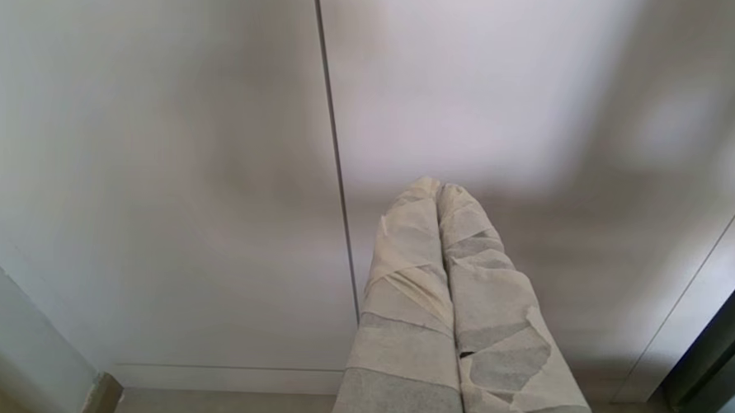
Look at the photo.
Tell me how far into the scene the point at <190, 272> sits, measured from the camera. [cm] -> 73 cm
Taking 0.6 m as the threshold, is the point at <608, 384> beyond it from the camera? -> yes
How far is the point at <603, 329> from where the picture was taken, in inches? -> 31 in
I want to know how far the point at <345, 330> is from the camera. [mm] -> 836 mm
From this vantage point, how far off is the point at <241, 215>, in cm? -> 64 cm
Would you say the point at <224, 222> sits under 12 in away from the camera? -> no
